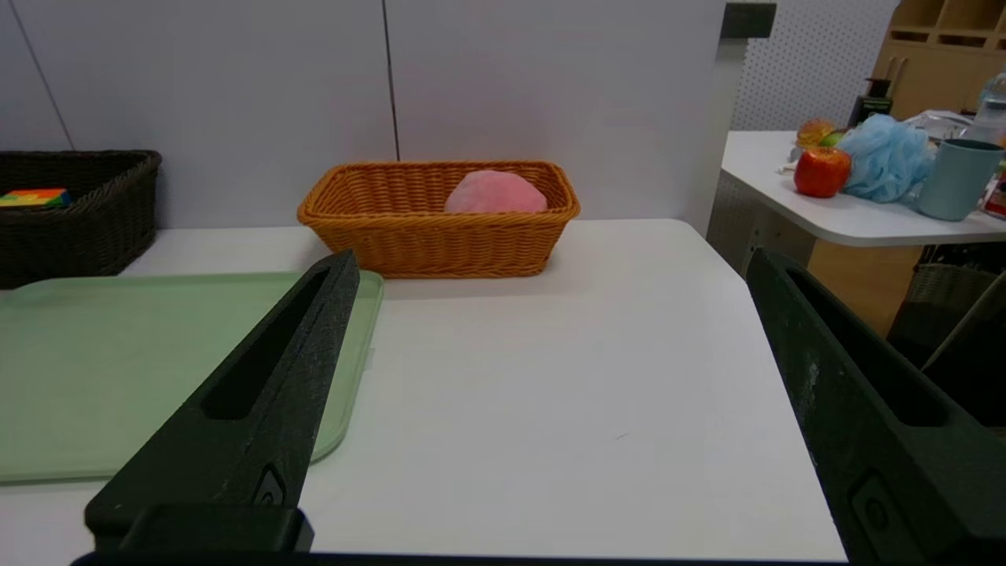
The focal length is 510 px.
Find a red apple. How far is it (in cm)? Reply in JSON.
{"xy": [826, 162], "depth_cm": 77.3}
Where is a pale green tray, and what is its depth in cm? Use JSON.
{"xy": [113, 340], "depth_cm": 45.6}
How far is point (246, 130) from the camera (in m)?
0.638
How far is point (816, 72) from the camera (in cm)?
137.3
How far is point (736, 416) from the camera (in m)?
0.381
